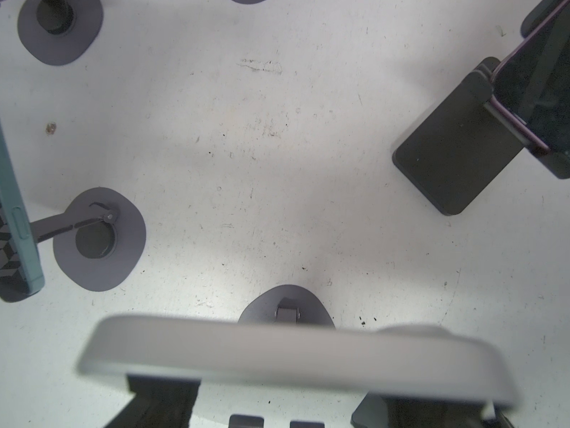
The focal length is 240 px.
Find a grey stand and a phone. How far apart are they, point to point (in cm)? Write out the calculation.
Grey stand: at (58, 24), depth ≈ 23.6 cm
Phone: at (548, 81), depth ≈ 12.2 cm
Gap across the image ≈ 37.0 cm
Depth gap = 23.6 − 12.2 = 11.4 cm
Total distance = √(gap across the image² + depth gap²) = √(37.0² + 11.4²) = 38.7 cm
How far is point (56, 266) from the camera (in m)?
0.229
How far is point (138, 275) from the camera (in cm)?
22.2
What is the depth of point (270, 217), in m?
0.218
